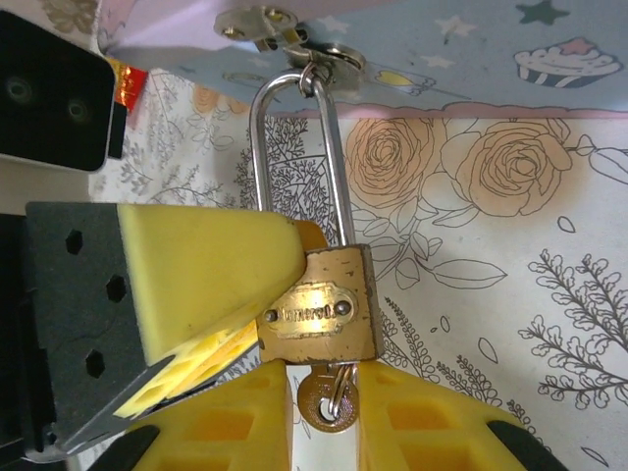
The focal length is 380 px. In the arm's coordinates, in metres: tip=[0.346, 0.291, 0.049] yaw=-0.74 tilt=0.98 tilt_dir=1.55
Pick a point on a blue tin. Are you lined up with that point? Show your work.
Blue tin: at (491, 39)
Spot straight below the gripper: (321, 381)
Offset right in the image ≈ 0.050 m
Offset up in the image ≈ 0.064 m
Image right, in the arm's axes = (cos(yaw), sin(yaw)) = (cos(-0.74), sin(-0.74)) = (0.738, -0.674)
Image up, in the arm's axes = (-sin(yaw), cos(yaw)) = (0.674, 0.738)
Move = offset right × image right + offset up × image up = 0.050 × (0.738, -0.674) + 0.064 × (0.674, 0.738) = (0.080, 0.014) m
Target = tip + move = (0.346, 0.291) + (0.080, 0.014) = (0.426, 0.305) m
Distance to move = √(0.080² + 0.014²) = 0.081 m
Lined up (within 0.02 m)? 0.081 ≥ 0.02, so no
